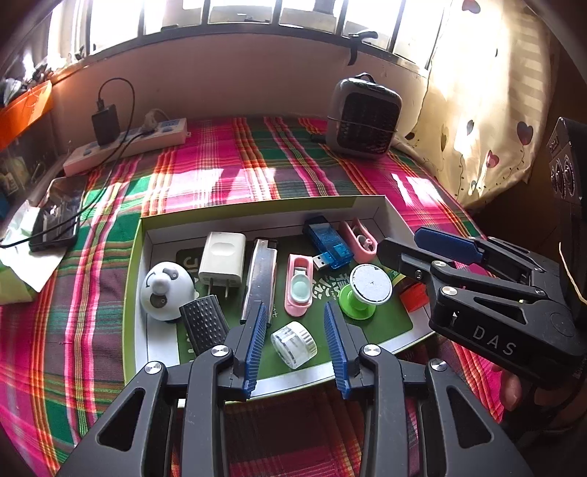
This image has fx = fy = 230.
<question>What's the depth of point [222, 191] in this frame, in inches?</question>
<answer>9.7 in</answer>
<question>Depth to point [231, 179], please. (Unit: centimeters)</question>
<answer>26.3 cm</answer>
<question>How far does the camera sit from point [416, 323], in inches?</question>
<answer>6.9 in</answer>
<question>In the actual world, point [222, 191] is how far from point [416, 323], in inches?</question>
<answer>9.6 in</answer>
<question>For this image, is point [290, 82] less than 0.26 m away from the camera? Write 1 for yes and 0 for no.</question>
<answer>0</answer>
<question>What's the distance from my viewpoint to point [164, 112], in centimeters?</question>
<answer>35.8 cm</answer>
